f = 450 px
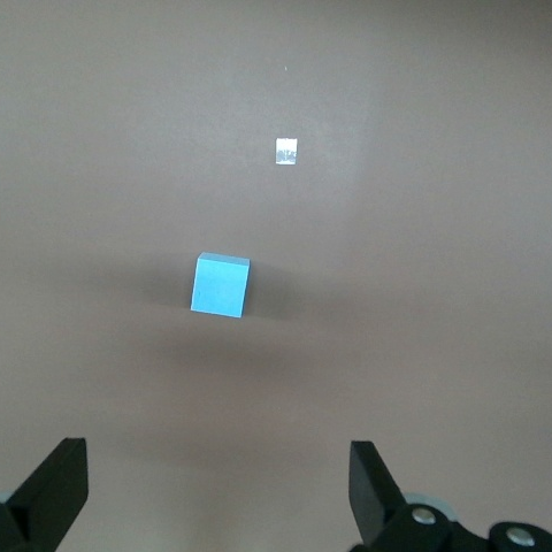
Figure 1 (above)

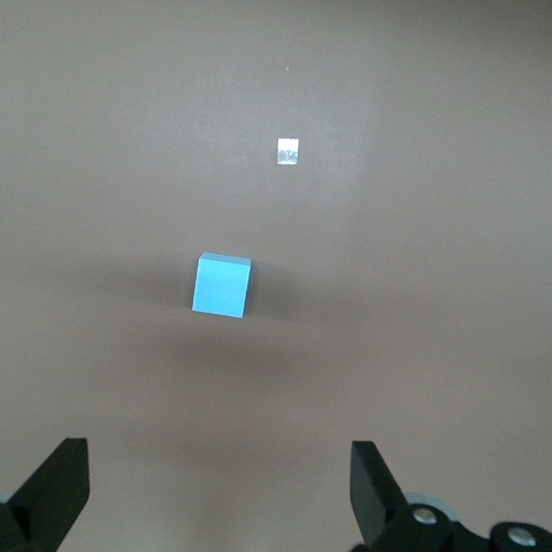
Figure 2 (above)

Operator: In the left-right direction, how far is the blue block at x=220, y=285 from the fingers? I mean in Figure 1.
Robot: 2.3 centimeters left.
